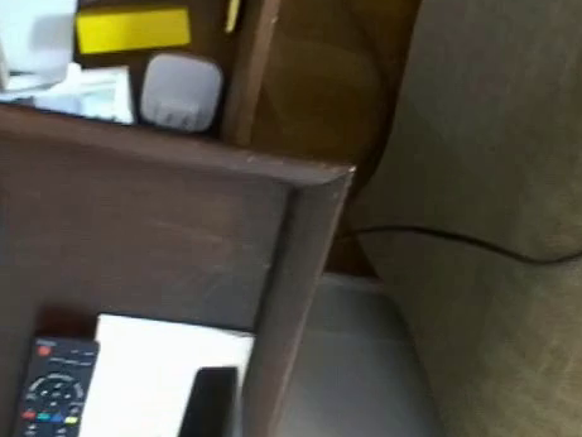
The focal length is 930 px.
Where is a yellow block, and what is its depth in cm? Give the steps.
Pixel: (120, 28)
Edge pixels: (76, 32), (188, 23)
Size in pixels = √((188 − 76)² + (32 − 23)²) = 112 px
Physical size ≈ 8.3 cm
Depth = focal length × physical size / size in pixels = 930 × 8.3 / 112 = 68.9 cm
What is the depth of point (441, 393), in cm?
100.6
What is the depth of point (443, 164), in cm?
113.9
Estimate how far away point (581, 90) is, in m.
0.82
